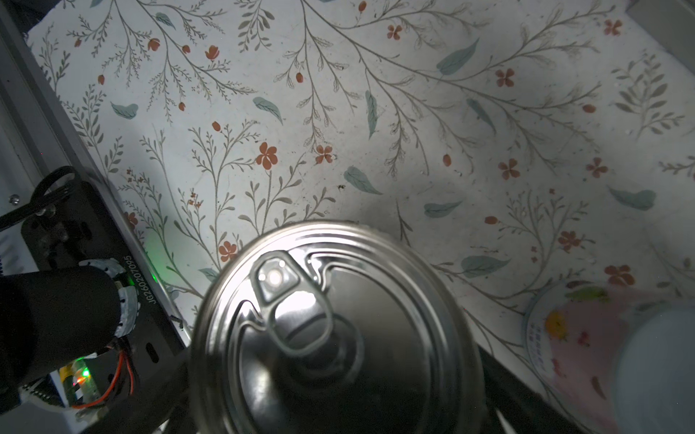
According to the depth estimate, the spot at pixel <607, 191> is 16.2 cm from the camera.
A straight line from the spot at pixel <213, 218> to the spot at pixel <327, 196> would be 9.4 cm long.
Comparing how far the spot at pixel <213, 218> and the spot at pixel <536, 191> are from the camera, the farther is the spot at pixel <213, 218>.
